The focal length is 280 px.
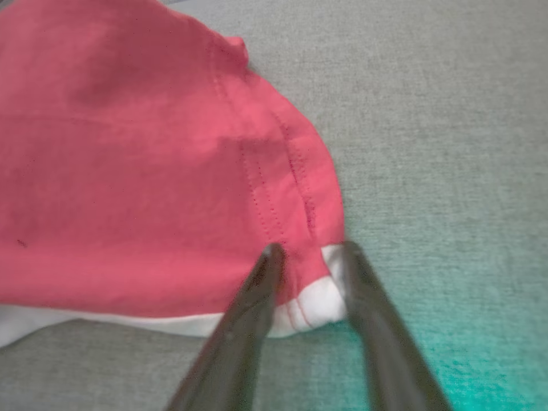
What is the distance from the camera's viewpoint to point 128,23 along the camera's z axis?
0.114 metres

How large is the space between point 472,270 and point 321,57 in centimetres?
12.7

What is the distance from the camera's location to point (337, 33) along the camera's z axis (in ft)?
0.533

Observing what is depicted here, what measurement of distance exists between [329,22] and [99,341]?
0.197 m

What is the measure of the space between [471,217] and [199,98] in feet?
0.387

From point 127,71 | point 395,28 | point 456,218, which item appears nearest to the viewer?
point 456,218

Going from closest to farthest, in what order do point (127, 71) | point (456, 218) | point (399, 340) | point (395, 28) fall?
point (399, 340), point (456, 218), point (127, 71), point (395, 28)

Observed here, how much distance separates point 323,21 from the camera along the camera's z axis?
175mm

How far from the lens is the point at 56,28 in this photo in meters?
0.106

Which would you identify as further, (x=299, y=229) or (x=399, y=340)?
(x=299, y=229)

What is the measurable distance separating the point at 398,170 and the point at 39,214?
13.2 centimetres

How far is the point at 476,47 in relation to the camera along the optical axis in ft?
0.435

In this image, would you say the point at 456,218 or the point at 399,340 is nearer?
the point at 399,340

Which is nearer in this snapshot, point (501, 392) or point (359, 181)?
point (501, 392)

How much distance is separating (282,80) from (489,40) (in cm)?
10.6

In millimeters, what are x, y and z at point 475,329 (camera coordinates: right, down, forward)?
(60, 37, 74)

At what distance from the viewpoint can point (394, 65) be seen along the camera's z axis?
0.137 metres

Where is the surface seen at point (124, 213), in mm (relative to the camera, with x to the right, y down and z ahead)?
(-53, 3, 106)

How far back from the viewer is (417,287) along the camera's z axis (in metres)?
0.083

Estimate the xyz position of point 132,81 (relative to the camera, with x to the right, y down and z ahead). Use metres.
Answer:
(-0.053, -0.047, 0.115)

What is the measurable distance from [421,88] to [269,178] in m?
0.081

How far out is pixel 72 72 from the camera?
106 millimetres

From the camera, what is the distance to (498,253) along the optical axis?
8.2cm
